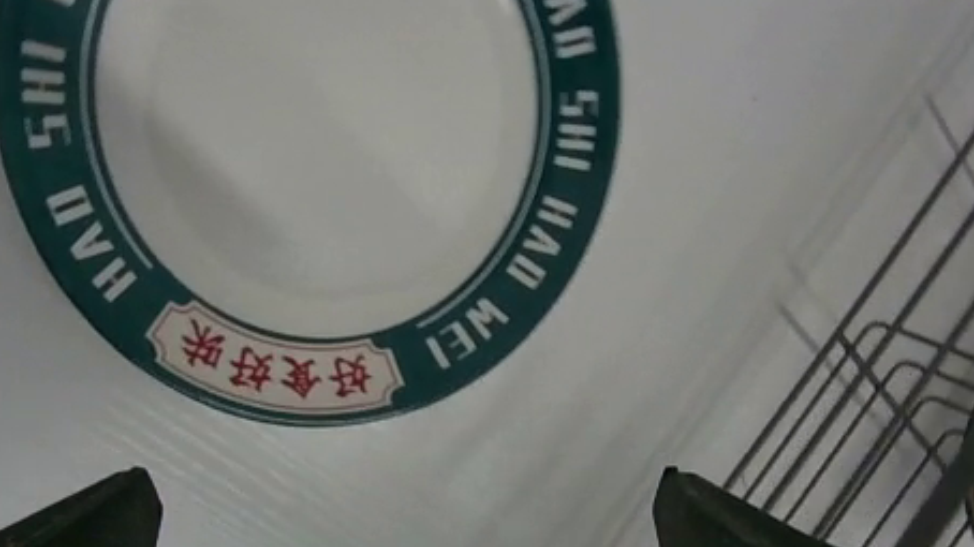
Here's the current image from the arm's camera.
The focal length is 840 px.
Only counting the approach direction, the plate at (x=310, y=104) is forward of the fingertip plane by 13.3 centimetres.
With respect to the fingers, the rack at (x=872, y=453) is located on the right.
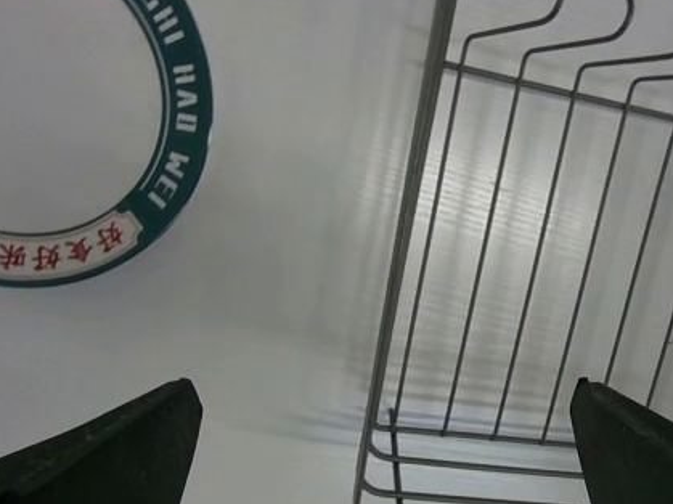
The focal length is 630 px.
Only counting the approach direction, the rack at (x=656, y=207) is forward of the fingertip plane by 19.8 centimetres.
With respect to the fingers, the rack at (x=656, y=207) is located on the right.
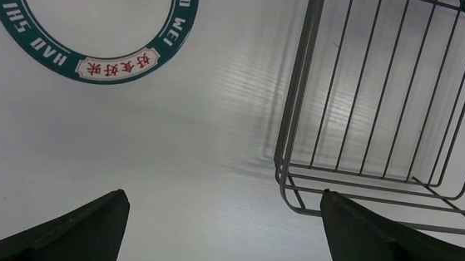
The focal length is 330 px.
Only counting the approach direction, the rack at (x=390, y=121) is forward of the fingertip plane by 18.9 centimetres.
With respect to the fingers, the plate at (x=102, y=20) is located on the left.
